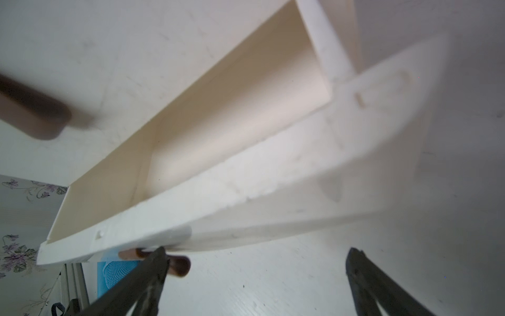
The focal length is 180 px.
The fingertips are 0.093 meters off the table.
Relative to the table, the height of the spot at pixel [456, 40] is 0.000 meters.
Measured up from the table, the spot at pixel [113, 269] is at 0.028 meters.
